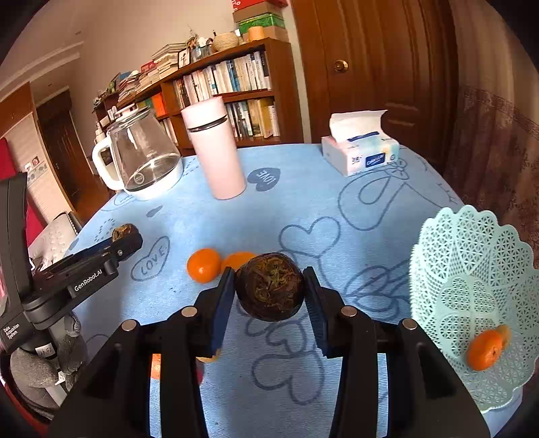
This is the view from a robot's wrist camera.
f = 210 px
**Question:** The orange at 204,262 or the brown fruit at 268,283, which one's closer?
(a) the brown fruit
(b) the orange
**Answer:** (a) the brown fruit

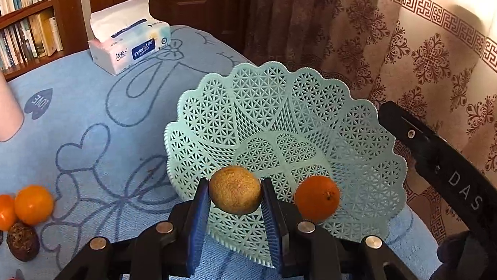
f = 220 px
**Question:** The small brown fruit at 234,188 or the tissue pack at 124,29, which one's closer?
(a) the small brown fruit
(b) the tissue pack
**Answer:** (a) the small brown fruit

